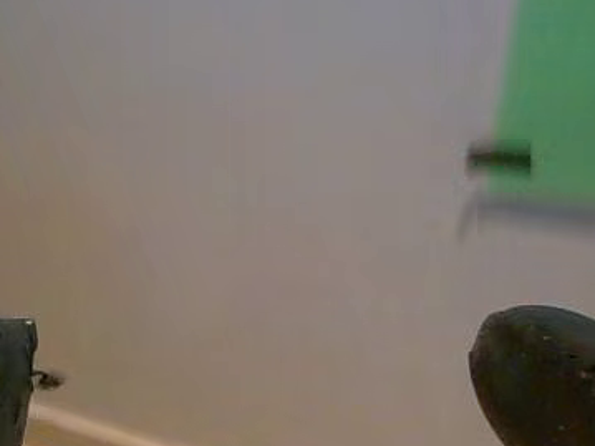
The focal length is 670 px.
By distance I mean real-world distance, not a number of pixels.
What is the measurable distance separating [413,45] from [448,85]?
0.128 feet

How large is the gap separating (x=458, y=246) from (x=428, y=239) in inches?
0.97

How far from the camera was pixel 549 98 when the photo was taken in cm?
49.3

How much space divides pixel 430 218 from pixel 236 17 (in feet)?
0.75

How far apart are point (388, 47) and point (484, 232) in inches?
6.67

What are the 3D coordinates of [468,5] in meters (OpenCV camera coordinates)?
(0.114, -0.146, 0.479)

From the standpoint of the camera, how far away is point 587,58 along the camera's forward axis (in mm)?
472

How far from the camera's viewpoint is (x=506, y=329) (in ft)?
0.31

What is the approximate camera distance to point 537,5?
1.526 feet

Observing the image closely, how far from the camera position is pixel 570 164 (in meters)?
0.51

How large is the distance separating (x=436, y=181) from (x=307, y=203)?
0.12 meters

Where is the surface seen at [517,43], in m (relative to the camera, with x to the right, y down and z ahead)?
(0.147, -0.120, 0.481)

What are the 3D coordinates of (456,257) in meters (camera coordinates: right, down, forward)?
(0.133, 0.030, 0.586)

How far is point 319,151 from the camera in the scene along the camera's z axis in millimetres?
579

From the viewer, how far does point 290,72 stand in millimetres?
550

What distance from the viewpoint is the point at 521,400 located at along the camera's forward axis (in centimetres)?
9.2

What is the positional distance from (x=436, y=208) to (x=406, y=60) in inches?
4.92

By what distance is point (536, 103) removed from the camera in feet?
1.63
